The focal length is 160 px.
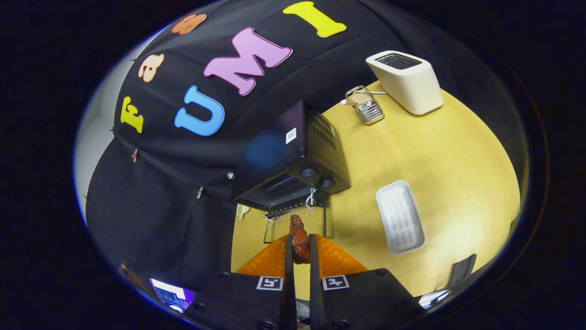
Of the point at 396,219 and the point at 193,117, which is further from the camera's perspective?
the point at 193,117

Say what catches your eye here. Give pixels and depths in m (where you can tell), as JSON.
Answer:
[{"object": "toaster oven door", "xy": [279, 230], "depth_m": 0.488}, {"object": "pale wooden table", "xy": [456, 162]}, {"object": "small white sticker", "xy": [291, 135], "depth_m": 0.339}, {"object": "white ribbed tray", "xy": [400, 217], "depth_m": 0.243}, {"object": "cream slot toaster", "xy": [406, 81], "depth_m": 0.212}, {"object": "small metal wire rack", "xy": [366, 105]}]

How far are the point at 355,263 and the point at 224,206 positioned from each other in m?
1.258

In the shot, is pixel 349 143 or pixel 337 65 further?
pixel 337 65

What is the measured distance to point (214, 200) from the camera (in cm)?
111.4

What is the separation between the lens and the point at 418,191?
0.242m

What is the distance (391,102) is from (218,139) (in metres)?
0.902

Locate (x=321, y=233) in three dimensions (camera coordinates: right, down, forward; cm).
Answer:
(7.5, 20.6, 36.7)

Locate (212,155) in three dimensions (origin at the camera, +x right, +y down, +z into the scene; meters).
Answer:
(-0.538, -0.083, 0.945)

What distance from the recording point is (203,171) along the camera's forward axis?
40.33 inches

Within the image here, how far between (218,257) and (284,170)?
114.0 centimetres

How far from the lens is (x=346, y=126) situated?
49.9 cm

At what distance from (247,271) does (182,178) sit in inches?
50.28

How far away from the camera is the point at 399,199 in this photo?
259mm

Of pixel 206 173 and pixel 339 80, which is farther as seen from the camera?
pixel 206 173

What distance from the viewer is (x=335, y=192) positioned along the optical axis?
38.6 cm

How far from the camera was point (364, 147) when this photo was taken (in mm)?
404

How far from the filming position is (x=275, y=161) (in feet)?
1.100
